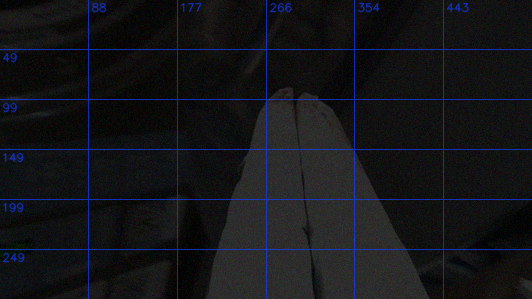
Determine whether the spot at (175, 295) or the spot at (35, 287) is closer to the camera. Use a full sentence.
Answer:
In the depth comparison of the spot at (175, 295) and the spot at (35, 287), the closer one is the spot at (35, 287).
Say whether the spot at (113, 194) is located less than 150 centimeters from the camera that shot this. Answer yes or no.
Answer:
Yes
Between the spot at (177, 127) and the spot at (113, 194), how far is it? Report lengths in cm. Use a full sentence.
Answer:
The estimated distance from the spot at (177, 127) to the spot at (113, 194) is 12.8 centimeters.
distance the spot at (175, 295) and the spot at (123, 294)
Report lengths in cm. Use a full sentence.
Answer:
The vector from the spot at (175, 295) to the spot at (123, 294) has a length of 19.7 centimeters.
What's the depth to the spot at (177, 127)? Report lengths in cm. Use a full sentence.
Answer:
The spot at (177, 127) lies at roughly 61.2 centimeters from the camera.
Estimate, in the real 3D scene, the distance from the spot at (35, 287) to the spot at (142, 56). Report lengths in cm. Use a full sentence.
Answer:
From the spot at (35, 287) to the spot at (142, 56) it is 33.3 centimeters.
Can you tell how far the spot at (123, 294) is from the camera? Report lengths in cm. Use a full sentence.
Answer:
The z-distance from the camera to the spot at (123, 294) is 69.4 centimeters.
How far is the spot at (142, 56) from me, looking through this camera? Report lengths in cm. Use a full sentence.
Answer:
From the look of it, the spot at (142, 56) is 52.7 centimeters from the camera.
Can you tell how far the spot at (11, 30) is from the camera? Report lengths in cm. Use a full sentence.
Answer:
From where the picture was taken, the spot at (11, 30) is about 44.1 centimeters away.
